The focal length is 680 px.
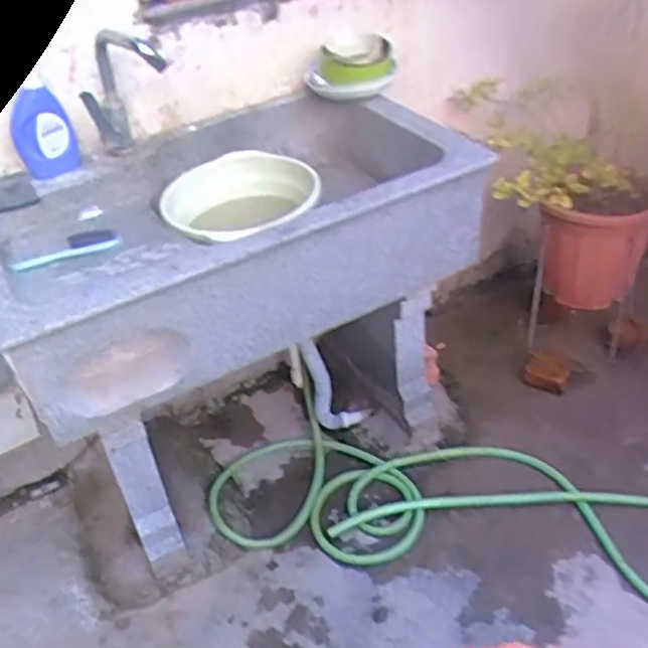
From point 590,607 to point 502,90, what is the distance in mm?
1224

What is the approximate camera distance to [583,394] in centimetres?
163.5

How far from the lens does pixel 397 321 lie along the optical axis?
1441mm

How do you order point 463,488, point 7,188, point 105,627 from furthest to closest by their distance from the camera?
1. point 463,488
2. point 105,627
3. point 7,188

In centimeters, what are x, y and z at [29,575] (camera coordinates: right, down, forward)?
(-64.1, 54.7, 147.3)

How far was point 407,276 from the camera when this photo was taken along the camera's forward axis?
122.4cm

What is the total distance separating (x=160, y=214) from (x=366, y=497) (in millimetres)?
781

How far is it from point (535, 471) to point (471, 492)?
0.503 ft

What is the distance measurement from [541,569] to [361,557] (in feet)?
1.211

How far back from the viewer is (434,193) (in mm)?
1138

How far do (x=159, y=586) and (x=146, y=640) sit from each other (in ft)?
0.348

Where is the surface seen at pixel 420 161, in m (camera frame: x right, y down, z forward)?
(0.184, -0.311, 1.295)

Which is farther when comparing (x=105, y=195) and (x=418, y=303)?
(x=418, y=303)

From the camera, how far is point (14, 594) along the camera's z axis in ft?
4.745

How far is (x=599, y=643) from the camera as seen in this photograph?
1261 millimetres

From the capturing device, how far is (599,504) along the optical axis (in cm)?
144.2

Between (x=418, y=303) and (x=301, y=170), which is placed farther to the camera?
(x=418, y=303)

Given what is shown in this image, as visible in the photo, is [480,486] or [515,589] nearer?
[515,589]

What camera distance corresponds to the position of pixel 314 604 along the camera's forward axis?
1.394 meters

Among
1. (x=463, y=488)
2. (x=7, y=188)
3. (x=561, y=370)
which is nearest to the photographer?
(x=7, y=188)

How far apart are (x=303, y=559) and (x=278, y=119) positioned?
0.956 m

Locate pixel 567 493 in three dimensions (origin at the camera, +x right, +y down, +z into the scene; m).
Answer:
(0.528, 0.368, 1.469)

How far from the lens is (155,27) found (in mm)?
1302
